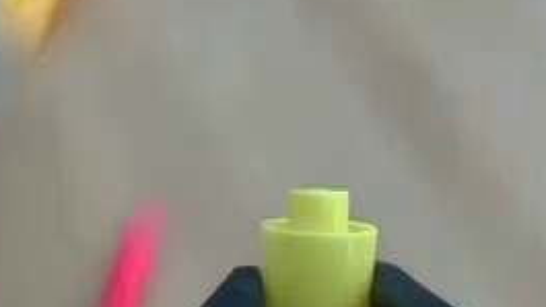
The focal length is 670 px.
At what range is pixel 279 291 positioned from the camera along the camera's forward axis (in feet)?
0.318

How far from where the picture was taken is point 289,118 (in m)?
0.214

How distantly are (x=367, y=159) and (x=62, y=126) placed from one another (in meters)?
0.096

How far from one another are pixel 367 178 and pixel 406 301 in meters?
0.122

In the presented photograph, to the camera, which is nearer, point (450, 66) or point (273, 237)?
point (273, 237)

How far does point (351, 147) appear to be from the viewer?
21.3 centimetres

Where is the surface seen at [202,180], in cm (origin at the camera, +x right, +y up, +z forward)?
(-2.2, -0.8, 20.7)

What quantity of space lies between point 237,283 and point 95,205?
11.8cm

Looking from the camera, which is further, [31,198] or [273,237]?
[31,198]

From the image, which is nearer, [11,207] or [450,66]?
[11,207]

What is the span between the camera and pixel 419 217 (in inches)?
8.18

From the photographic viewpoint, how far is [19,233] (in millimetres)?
200

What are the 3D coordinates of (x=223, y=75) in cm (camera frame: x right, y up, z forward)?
(-1.6, 2.5, 21.7)

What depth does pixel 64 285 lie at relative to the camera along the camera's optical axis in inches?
7.74

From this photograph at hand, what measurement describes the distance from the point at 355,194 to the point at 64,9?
112 mm

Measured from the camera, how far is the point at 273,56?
0.220 meters

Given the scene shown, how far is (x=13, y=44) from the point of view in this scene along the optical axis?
21.6 centimetres
